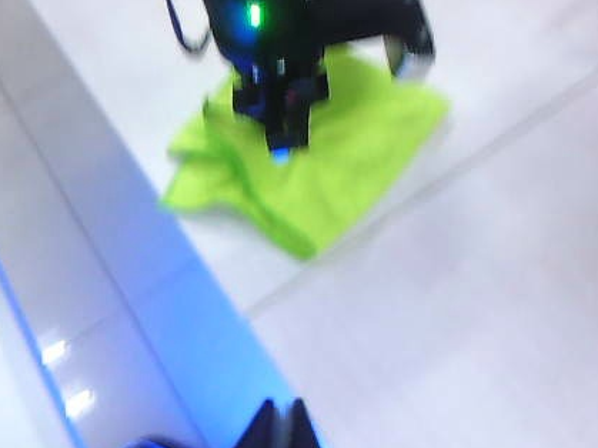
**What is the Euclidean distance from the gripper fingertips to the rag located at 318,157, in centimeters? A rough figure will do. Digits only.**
36

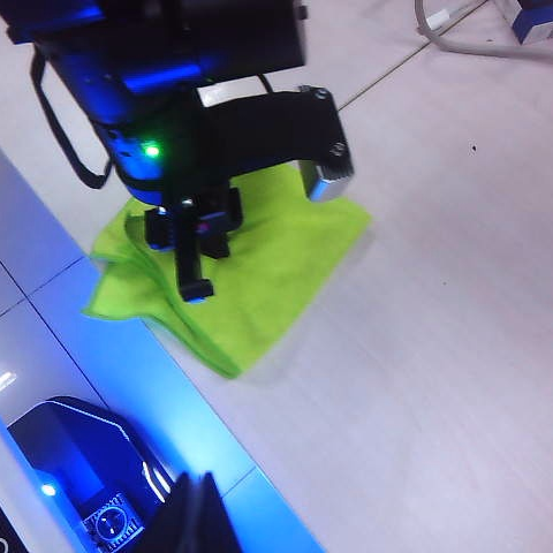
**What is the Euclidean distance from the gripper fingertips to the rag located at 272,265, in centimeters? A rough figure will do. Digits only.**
29

